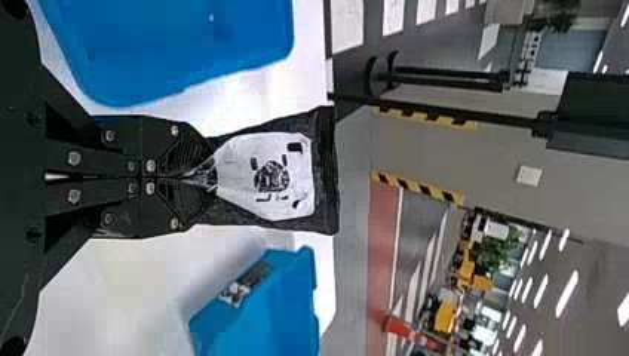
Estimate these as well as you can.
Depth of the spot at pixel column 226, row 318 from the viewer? 0.43 m
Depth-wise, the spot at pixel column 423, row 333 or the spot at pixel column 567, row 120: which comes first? the spot at pixel column 567, row 120
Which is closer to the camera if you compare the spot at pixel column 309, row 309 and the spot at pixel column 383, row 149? the spot at pixel column 309, row 309
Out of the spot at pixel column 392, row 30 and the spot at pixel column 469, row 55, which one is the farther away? the spot at pixel column 469, row 55
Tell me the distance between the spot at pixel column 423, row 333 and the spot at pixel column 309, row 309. 5.55 m
